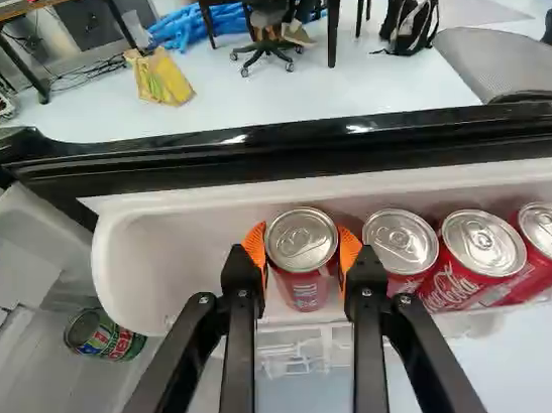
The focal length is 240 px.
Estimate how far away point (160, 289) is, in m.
0.19
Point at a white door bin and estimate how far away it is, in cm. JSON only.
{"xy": [162, 266], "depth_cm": 19.5}
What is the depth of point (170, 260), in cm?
20.2
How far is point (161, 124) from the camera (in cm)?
165.4
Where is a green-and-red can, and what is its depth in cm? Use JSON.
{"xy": [106, 335], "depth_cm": 35.2}
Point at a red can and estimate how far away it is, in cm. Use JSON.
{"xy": [302, 260], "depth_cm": 16.4}
